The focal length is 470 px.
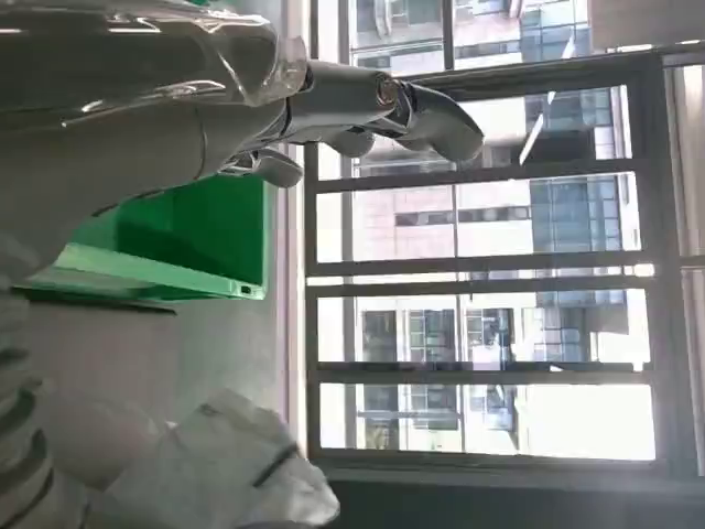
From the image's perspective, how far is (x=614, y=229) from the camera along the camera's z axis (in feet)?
7.88

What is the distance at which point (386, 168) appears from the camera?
8.728 ft

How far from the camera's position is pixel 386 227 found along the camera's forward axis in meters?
2.65

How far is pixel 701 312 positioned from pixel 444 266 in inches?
48.57

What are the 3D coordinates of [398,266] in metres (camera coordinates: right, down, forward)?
(0.255, 0.010, 2.629)

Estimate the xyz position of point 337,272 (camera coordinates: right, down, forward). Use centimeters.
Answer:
(-8.3, 4.7, 267.4)

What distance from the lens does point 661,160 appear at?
7.472ft

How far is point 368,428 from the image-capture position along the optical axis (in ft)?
8.81

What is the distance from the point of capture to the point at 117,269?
0.30 meters

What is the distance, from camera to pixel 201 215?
53.1 centimetres

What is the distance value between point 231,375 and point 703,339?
233.7 cm

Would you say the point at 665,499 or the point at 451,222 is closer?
the point at 665,499

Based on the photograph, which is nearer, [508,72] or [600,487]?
[600,487]

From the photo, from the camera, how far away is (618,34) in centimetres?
219.2

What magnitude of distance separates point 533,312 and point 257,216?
7.516 ft

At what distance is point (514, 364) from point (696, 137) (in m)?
1.42

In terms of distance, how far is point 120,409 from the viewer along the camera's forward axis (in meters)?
0.42

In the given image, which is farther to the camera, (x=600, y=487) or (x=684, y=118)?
(x=684, y=118)

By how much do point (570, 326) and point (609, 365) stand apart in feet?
0.91

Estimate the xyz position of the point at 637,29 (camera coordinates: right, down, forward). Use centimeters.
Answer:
(134.4, -111.2, 217.3)

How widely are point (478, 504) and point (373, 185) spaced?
2.37 m
